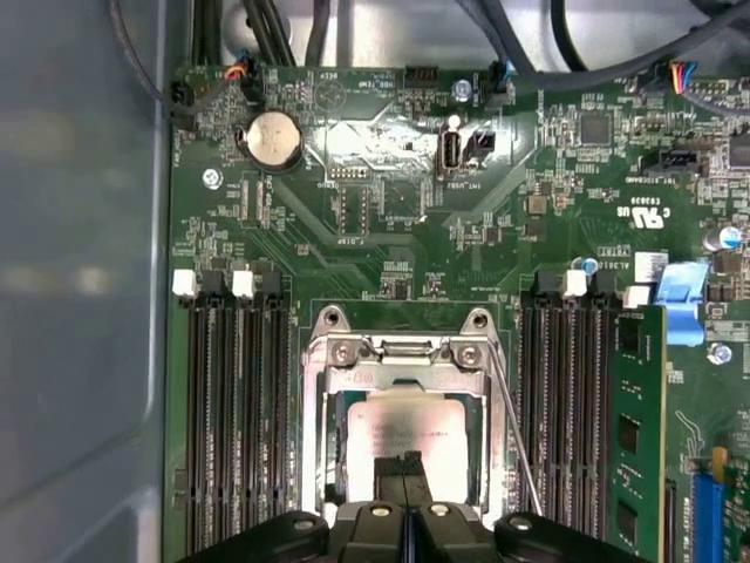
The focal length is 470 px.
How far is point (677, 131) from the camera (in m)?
0.178
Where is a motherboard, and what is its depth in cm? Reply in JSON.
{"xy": [387, 224], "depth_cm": 17.7}
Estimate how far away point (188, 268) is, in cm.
17.6
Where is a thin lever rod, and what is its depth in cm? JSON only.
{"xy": [522, 453], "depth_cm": 17.3}
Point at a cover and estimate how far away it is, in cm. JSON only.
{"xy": [349, 380], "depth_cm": 16.9}
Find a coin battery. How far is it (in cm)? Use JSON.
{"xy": [271, 141], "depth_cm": 17.1}
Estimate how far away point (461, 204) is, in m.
0.177
